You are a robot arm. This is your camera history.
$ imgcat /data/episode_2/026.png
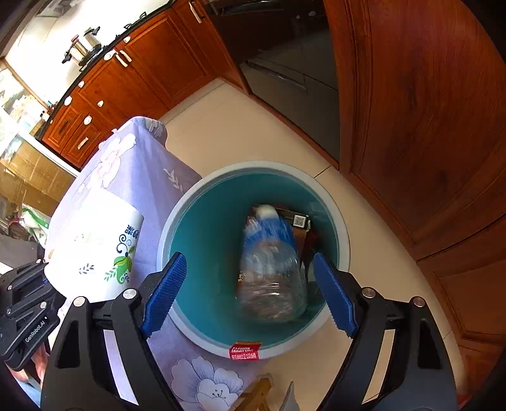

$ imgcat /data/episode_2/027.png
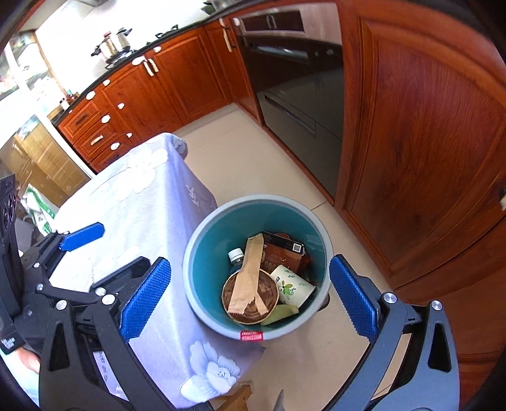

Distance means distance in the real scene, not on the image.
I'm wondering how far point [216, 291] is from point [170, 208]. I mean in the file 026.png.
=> 17.2 cm.
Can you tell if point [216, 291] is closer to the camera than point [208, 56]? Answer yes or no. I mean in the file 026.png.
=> Yes.
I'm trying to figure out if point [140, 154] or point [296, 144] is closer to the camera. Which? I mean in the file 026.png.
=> Point [140, 154].
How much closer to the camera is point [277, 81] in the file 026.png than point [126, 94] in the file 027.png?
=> 41.2 cm.
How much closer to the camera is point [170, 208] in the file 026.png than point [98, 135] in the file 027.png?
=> 67.7 cm.
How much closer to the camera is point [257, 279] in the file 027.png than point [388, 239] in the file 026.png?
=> 18.3 cm.
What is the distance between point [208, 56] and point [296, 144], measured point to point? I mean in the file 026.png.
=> 80.8 cm.
